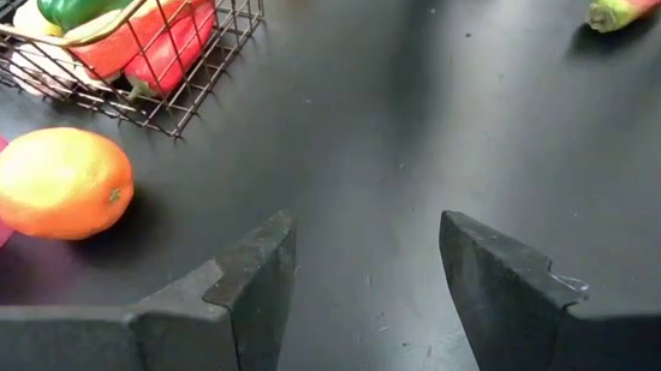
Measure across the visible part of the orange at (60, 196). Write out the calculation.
Real size ≈ 6.8 cm
Edges: (60, 127), (60, 239)
Size in pixels = 239 − 127 = 112 px
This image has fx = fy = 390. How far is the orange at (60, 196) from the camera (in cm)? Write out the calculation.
Depth = focal length × real size ÷ size in pixels = 390 × 6.8 ÷ 112 = 23.7 cm
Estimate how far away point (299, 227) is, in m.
0.265
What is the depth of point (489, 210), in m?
0.264
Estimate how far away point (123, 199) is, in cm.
25.1
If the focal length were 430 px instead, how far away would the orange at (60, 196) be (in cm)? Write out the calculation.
Depth = focal length × real size ÷ size in pixels = 430 × 6.8 ÷ 112 = 26.1 cm
